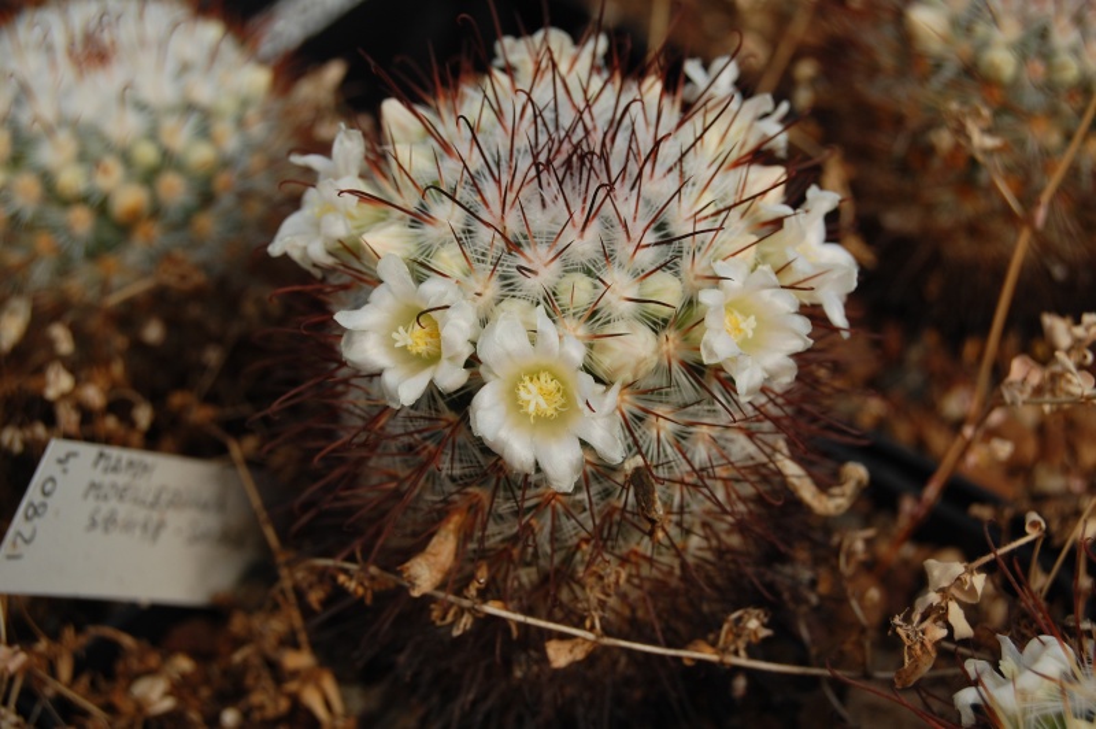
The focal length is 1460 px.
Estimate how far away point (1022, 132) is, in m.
0.20
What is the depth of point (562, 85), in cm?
17.4
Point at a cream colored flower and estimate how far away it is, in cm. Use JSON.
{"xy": [541, 402], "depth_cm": 14.5}
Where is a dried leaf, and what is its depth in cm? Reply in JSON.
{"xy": [813, 492], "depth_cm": 17.1}
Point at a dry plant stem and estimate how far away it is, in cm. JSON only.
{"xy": [613, 641], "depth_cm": 15.9}
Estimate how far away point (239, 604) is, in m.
0.20
